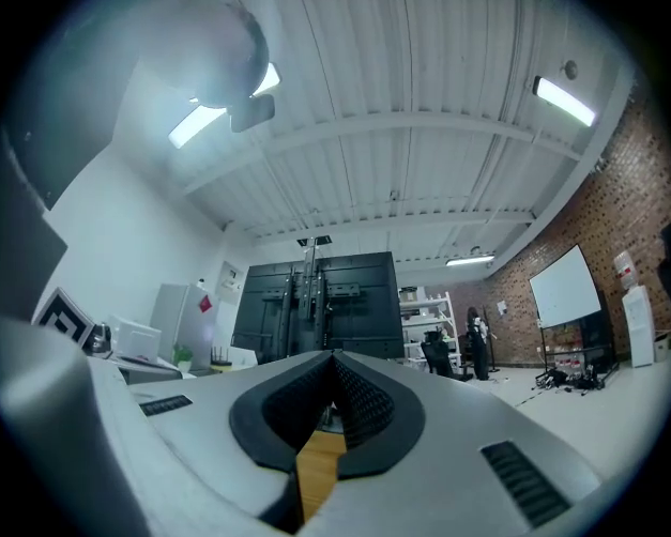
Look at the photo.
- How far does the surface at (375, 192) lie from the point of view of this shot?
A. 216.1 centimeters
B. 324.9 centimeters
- A. 216.1 centimeters
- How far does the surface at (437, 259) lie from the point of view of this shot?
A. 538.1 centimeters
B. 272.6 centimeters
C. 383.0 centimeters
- C. 383.0 centimeters
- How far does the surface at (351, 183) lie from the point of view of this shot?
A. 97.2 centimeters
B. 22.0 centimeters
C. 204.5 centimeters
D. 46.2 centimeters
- C. 204.5 centimeters
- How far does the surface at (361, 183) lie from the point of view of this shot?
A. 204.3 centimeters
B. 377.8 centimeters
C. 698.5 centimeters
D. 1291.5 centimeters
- A. 204.3 centimeters
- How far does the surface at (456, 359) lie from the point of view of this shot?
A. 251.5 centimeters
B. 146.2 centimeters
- A. 251.5 centimeters
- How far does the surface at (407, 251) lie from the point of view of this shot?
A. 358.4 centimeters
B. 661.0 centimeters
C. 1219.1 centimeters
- A. 358.4 centimeters
